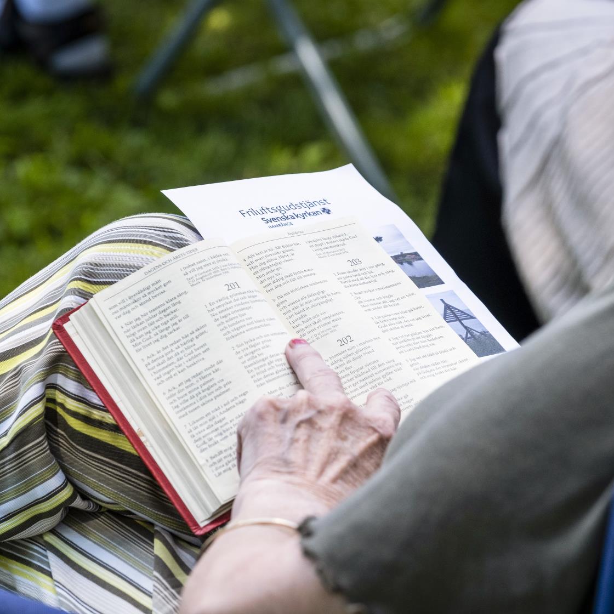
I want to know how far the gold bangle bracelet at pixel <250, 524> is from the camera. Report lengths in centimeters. 65.9
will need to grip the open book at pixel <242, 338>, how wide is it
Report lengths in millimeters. 230
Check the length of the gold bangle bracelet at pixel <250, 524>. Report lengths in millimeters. 54
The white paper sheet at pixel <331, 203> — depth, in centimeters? 88.9
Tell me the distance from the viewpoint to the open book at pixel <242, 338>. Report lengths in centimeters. 75.8
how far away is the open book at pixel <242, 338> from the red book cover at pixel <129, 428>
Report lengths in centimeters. 8.9
